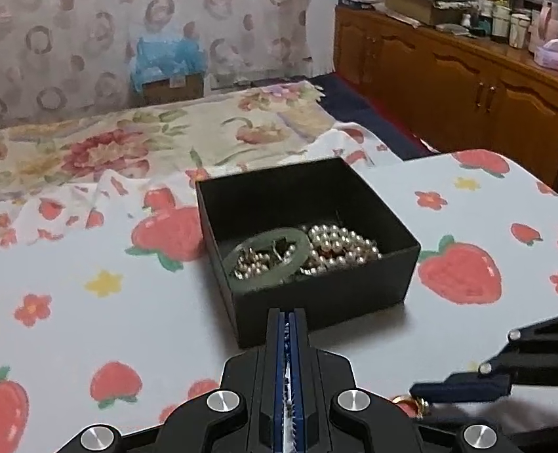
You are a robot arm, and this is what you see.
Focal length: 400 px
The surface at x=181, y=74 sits 1803 mm from the camera.
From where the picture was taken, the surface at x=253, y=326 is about 244 mm away.
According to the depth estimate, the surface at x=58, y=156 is 1074 mm from the camera.
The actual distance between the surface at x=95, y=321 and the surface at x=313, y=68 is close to 2229 mm.
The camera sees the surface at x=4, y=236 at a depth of 657 mm.
